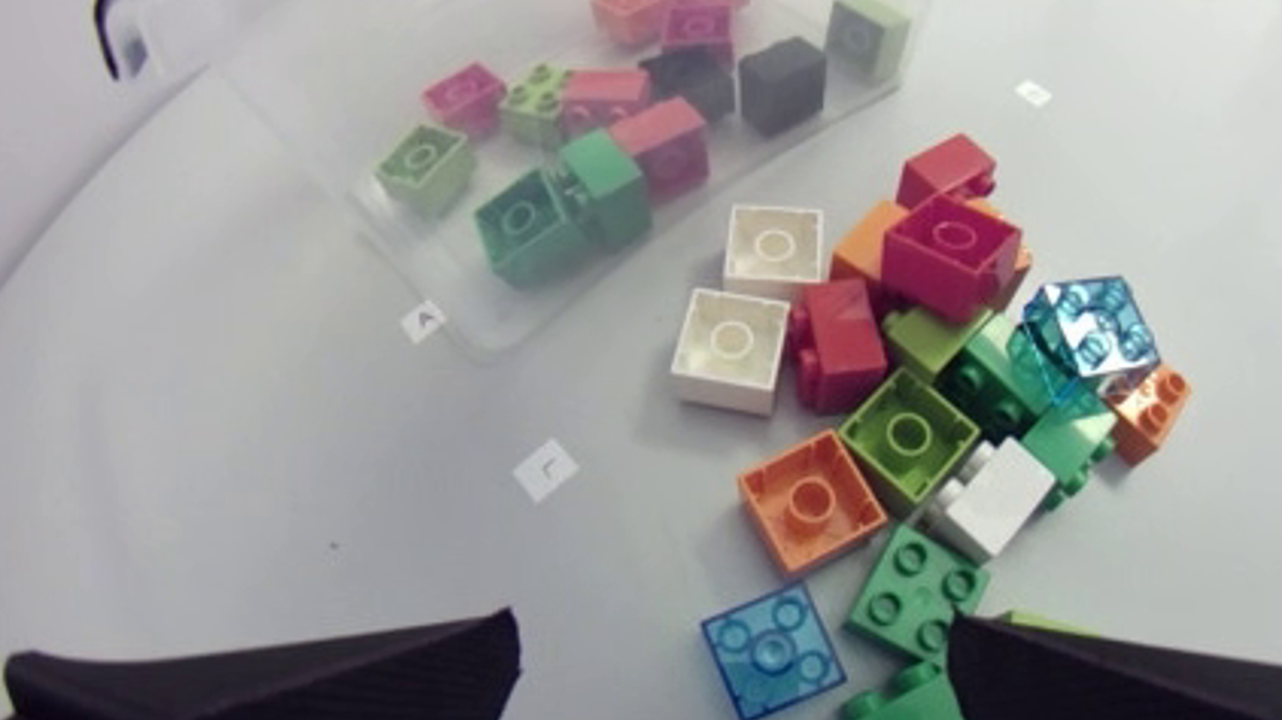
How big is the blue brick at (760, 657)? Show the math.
True size ≈ 3.1 cm
Edges: (721, 674), (825, 632)
Size in the image = √((825 - 721)² + (674 - 632)²) = 112 px
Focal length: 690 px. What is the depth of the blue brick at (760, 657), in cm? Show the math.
Distance = focal length · true size / size in the image = 690 · 3.1 / 112 = 19.1 cm
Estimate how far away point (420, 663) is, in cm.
7.4
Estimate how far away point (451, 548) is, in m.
0.214
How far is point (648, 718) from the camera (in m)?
0.194
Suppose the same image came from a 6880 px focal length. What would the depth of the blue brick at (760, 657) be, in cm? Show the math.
Distance = focal length · true size / size in the image = 6880 · 3.1 / 112 = 190.4 cm
